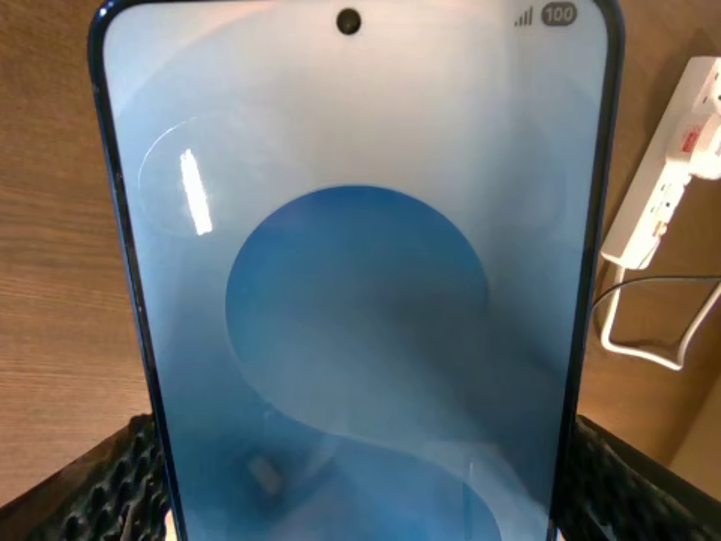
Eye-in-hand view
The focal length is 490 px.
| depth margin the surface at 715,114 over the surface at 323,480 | 33.4 cm |
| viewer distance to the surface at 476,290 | 7.6 cm |
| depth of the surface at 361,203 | 7.3 cm |
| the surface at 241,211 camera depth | 7.3 cm |
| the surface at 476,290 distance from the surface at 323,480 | 4.3 cm |
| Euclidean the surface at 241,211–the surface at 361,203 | 1.8 cm |
